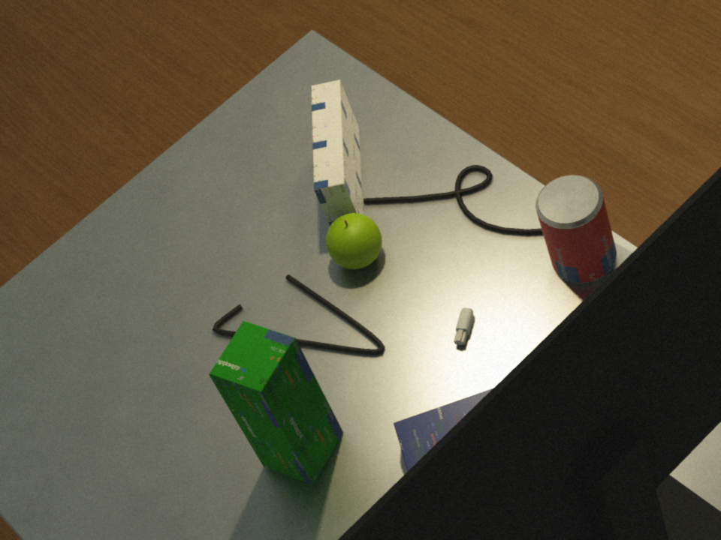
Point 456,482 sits 4.7 feet from the camera.
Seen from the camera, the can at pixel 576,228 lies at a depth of 6.3 feet.
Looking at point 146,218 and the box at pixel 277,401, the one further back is point 146,218.
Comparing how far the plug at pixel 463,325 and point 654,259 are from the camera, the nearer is point 654,259.
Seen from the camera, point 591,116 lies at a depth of 9.8 feet.
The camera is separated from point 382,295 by 6.8 feet.
